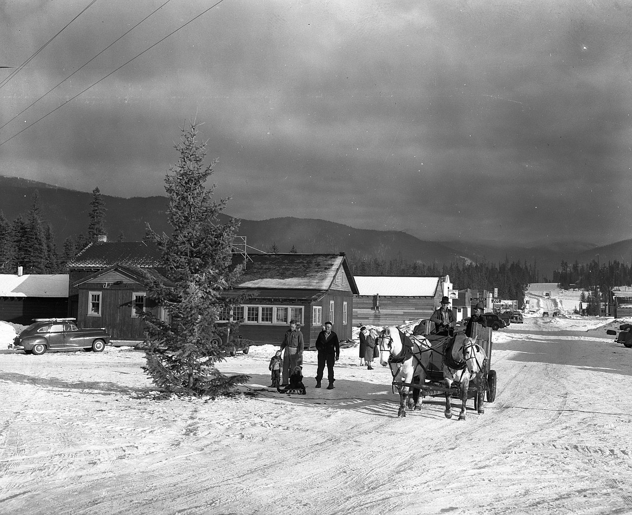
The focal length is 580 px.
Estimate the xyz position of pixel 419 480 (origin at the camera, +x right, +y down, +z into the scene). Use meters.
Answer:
(1.37, 2.95, 7.66)

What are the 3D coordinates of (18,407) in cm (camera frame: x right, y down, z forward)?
(-664, 334, 1292)

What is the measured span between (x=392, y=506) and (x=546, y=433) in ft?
17.2

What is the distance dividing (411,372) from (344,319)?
87.9 feet

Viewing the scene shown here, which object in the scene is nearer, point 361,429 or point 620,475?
point 620,475

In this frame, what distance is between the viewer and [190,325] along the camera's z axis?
1392cm

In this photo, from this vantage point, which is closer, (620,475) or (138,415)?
(620,475)

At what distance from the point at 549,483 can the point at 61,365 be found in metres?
20.4

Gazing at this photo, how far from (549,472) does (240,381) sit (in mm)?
8096

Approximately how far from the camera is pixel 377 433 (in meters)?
10.6

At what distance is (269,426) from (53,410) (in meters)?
4.94

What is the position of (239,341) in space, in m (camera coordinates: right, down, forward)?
(-1.87, 2.04, 14.06)

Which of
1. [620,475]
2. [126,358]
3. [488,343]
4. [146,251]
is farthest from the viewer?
[146,251]

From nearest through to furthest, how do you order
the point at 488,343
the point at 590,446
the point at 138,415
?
the point at 590,446 < the point at 138,415 < the point at 488,343

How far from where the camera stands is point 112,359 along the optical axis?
1038 inches

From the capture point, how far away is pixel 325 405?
13734 millimetres

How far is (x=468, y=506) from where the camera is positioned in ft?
21.7

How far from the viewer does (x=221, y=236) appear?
1407 centimetres

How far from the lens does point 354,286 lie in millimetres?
40438

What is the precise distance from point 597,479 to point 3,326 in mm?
37757

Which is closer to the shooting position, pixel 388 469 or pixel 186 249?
pixel 388 469

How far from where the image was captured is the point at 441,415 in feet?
41.4

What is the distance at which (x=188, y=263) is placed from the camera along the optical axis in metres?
13.9
